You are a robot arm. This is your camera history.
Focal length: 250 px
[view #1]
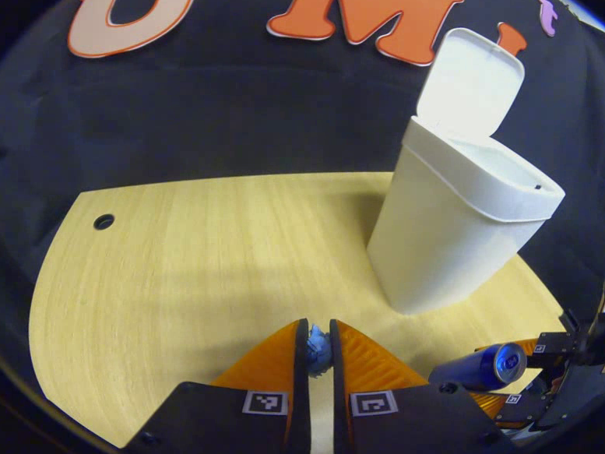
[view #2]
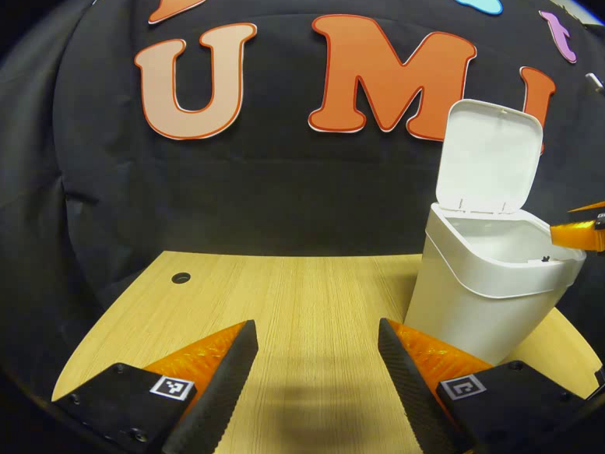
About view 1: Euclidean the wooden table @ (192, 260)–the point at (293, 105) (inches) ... 15.2
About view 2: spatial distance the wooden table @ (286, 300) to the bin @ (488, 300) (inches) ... 16.5
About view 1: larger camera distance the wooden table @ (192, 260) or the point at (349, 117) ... point at (349, 117)
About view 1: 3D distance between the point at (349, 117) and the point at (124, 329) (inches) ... 25.3
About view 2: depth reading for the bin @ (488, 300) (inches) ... 8.1
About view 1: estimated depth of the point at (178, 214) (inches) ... 18.8
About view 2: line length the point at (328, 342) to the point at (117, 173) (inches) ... 26.4
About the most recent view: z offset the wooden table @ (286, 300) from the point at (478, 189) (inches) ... 8.4
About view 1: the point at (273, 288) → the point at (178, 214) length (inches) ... 10.6
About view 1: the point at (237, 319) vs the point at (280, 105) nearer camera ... point at (237, 319)
